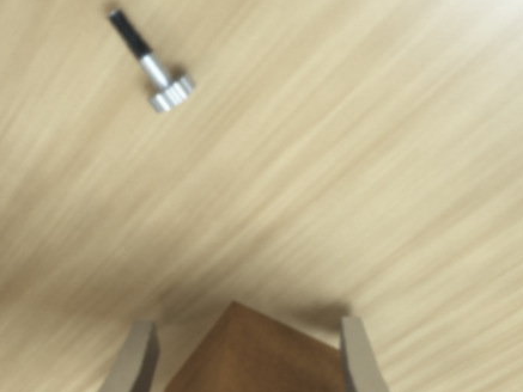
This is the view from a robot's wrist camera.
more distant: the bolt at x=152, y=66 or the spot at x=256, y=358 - The spot at x=256, y=358
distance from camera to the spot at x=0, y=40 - 10.1 cm
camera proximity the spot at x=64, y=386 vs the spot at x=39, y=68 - The spot at x=39, y=68
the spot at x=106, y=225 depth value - 12.3 cm
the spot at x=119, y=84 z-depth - 10.3 cm
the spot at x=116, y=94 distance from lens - 10.5 cm
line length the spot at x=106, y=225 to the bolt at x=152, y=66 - 4.6 cm
